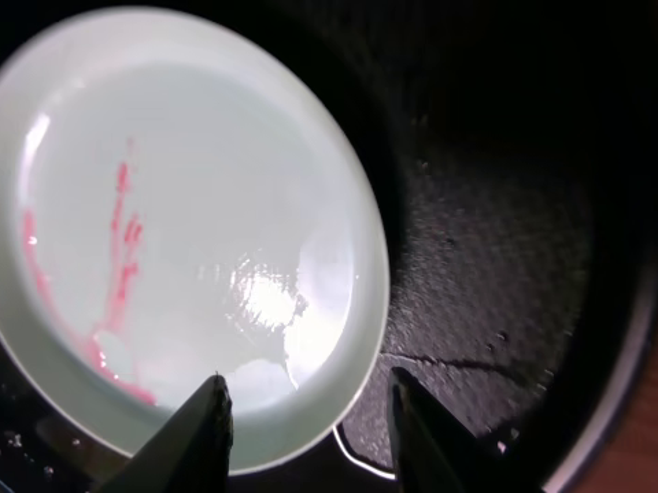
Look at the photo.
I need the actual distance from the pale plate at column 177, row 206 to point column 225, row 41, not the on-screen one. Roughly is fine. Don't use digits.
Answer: Seven centimetres.
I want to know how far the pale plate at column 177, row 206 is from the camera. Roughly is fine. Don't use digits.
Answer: Seventeen centimetres.
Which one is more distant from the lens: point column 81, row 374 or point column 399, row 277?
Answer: Point column 81, row 374.
